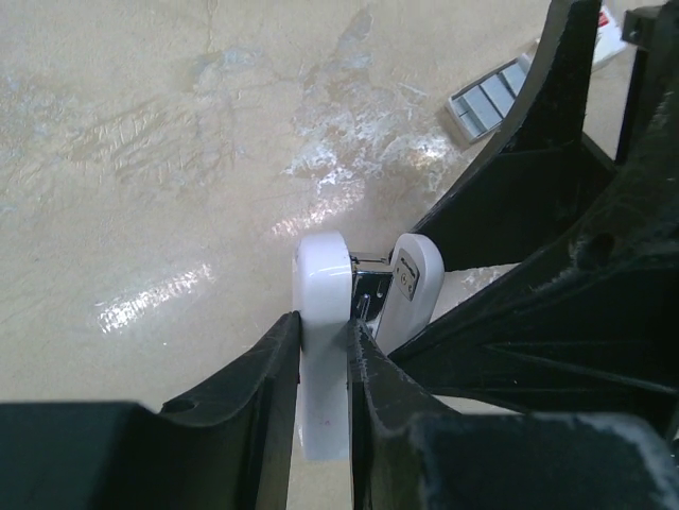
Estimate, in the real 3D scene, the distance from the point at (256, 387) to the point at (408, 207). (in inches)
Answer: 7.4 in
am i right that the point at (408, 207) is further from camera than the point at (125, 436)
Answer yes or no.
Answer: yes
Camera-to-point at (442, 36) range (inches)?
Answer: 10.4 in
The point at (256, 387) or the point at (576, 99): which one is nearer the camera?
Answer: the point at (256, 387)
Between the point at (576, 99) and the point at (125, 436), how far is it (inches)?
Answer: 6.3 in
